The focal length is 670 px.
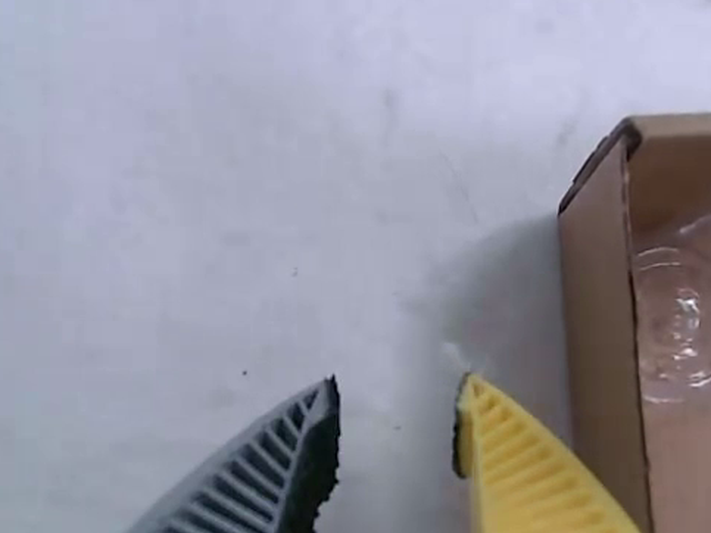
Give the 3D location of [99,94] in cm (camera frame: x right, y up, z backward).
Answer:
(-6.1, 4.1, -16.3)

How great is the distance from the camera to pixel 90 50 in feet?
0.542

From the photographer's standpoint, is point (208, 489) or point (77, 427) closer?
point (208, 489)

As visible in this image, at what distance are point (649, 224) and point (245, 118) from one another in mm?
96

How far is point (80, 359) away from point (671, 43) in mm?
161

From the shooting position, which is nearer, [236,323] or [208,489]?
[208,489]

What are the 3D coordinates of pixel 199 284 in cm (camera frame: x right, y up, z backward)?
(-3.6, -0.4, -15.5)

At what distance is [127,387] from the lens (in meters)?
0.151

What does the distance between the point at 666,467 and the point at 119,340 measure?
125mm

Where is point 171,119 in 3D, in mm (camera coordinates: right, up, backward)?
(-44, 35, -162)

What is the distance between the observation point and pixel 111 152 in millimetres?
161

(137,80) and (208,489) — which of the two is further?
(137,80)

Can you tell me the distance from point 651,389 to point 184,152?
12.0cm

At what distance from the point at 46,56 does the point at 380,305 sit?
99 mm

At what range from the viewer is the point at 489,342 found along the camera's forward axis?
15.3cm

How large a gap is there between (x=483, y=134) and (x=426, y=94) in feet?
0.056

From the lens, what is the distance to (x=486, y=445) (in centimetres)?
11.4

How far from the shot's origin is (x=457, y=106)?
0.164 metres

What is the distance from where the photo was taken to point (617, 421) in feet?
0.380

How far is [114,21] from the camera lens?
16.7 centimetres

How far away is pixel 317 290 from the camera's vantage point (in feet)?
0.508
